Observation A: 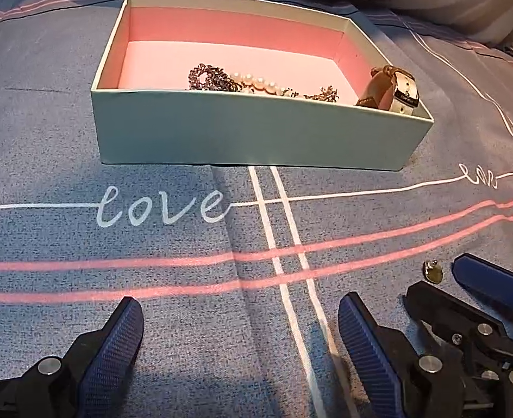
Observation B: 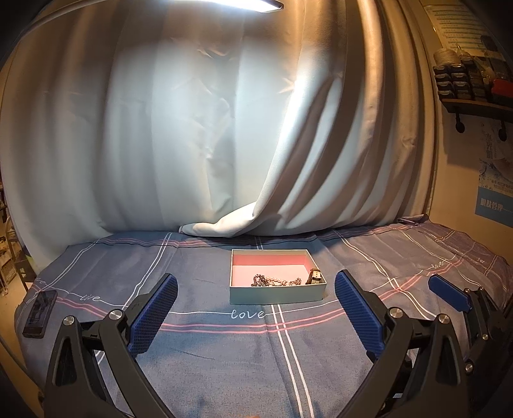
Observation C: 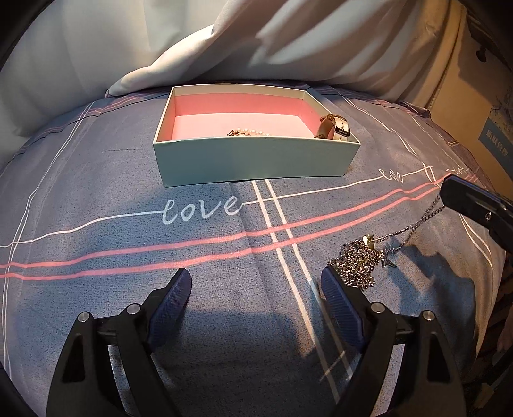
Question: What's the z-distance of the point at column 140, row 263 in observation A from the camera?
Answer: 135 mm

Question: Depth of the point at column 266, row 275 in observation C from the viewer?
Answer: 129 mm

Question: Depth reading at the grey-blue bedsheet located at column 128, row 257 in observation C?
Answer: 116 mm

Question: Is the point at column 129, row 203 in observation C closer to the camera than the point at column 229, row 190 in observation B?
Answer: Yes

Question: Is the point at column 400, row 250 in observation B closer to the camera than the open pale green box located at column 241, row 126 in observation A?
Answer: No

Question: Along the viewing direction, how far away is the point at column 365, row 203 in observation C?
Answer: 182 mm

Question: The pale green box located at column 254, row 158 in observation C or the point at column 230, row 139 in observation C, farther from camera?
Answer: The pale green box located at column 254, row 158 in observation C

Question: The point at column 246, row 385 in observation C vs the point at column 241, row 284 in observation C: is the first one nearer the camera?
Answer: Yes

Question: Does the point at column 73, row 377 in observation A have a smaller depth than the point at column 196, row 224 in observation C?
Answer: Yes

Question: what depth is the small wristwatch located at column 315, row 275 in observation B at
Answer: 381 mm

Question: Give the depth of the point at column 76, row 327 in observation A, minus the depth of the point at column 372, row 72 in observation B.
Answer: -318 mm

